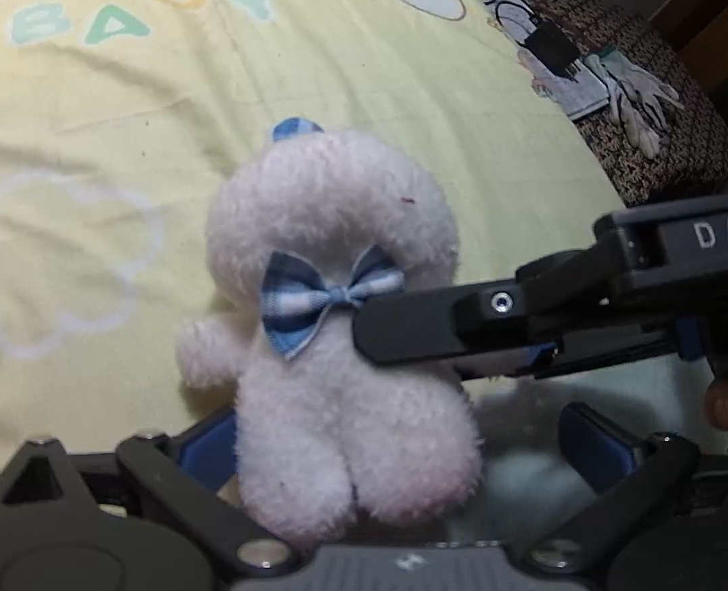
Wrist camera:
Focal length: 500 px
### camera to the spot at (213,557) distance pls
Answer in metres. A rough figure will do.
0.06 m

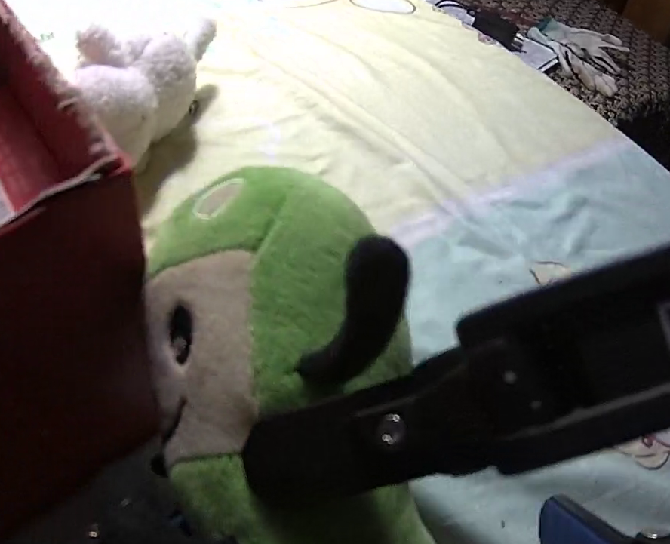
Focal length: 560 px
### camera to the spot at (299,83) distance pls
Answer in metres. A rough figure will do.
0.40 m

